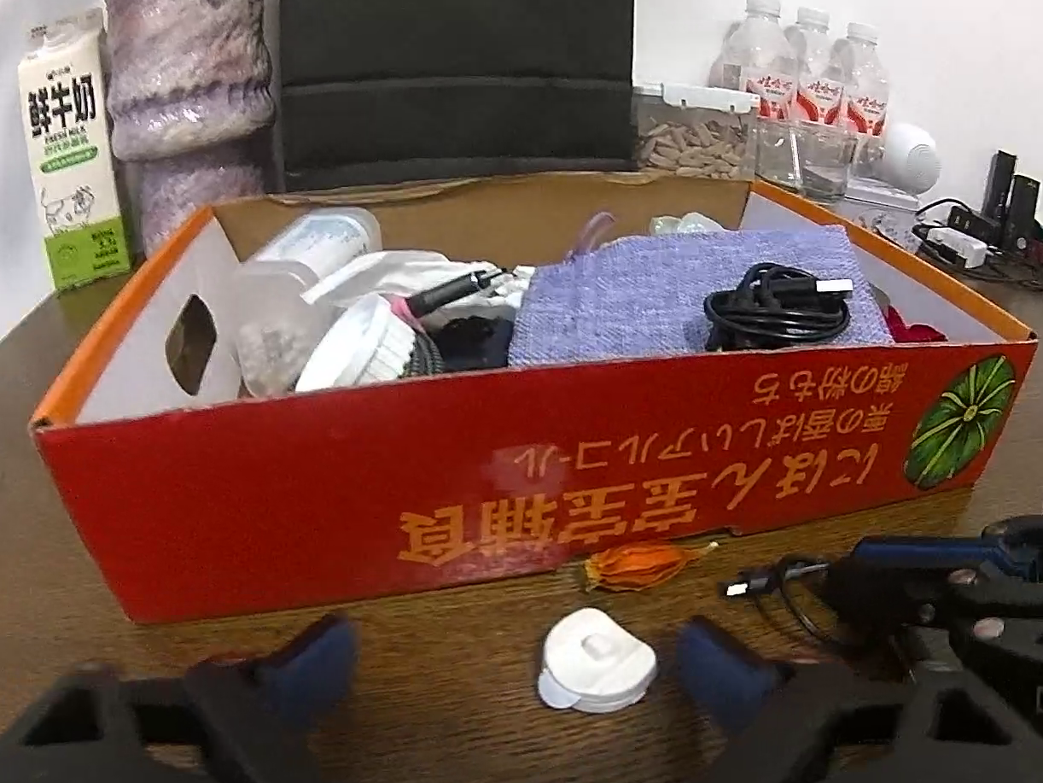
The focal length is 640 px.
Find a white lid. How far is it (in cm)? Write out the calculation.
Pixel: (594, 670)
Edges: (543, 652), (655, 672)
Apparent span = sqrt((655 - 543)^2 + (672 - 652)^2) = 114 px
Physical span ≈ 2.8 cm
Depth = focal length * physical span / apparent span = 640 * 2.8 / 114 = 15.7 cm
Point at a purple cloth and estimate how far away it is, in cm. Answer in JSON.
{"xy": [622, 300], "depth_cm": 23.1}
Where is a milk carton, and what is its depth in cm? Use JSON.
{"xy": [58, 76], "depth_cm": 32.0}
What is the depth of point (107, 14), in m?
0.304
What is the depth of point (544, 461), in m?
0.156
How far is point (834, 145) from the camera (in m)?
0.502
